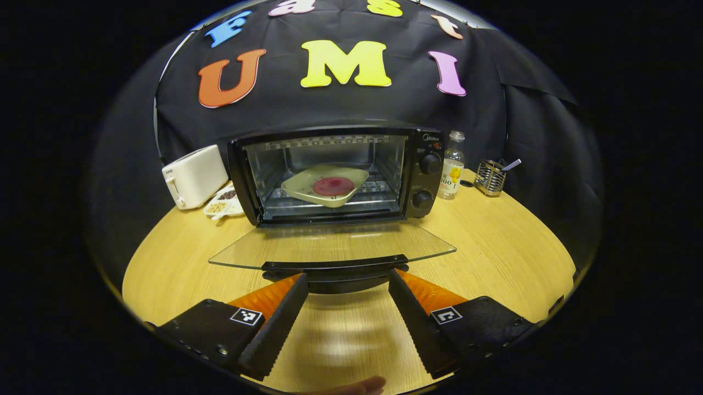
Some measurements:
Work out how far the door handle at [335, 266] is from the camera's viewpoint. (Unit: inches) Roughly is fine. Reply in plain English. 6 inches, roughly.
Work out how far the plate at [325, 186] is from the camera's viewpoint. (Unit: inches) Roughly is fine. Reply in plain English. 13 inches, roughly.
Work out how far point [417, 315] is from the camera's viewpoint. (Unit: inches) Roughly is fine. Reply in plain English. 3 inches, roughly.
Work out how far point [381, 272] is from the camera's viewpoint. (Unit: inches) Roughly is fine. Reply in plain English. 6 inches, roughly.
